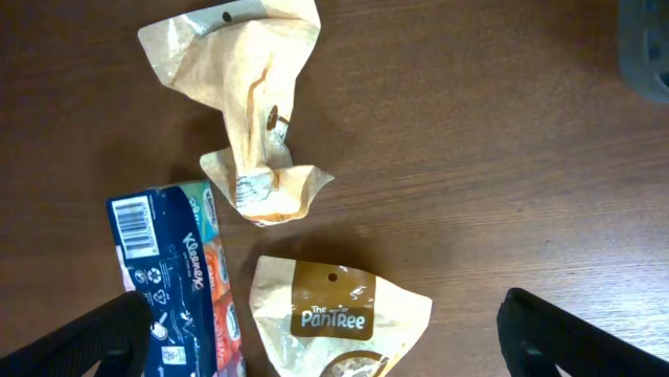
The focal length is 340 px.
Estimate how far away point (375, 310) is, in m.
0.282
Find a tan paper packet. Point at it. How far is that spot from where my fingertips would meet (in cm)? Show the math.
Where the fingertips would meet: at (331, 309), depth ~ 9.5 cm
Tan paper packet: at (342, 323), depth ~ 27.8 cm
Ahead = object depth - fingertip depth = 27.8 - 9.5 = 18.3 cm
Right of the fingertips ~ 0.7 cm
Down from the fingertips ~ 7.6 cm
Straight-line distance = sqrt(ahead**2 + right**2 + down**2) = sqrt(18.3**2 + 0.7**2 + 7.6**2) = 19.8 cm
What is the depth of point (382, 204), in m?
0.300
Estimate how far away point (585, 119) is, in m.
0.271
